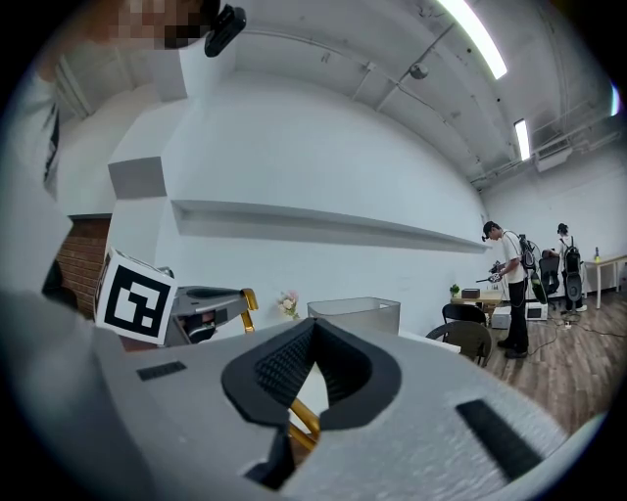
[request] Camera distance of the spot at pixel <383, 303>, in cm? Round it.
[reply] About 66 centimetres
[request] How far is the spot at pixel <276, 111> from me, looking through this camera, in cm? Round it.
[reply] About 90 centimetres
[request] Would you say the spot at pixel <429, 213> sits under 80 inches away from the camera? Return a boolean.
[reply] True
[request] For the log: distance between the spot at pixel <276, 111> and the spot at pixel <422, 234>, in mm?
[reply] About 1749 millimetres
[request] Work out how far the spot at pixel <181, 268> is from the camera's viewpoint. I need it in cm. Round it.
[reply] About 67 centimetres
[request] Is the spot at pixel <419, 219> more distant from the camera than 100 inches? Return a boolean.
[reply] False
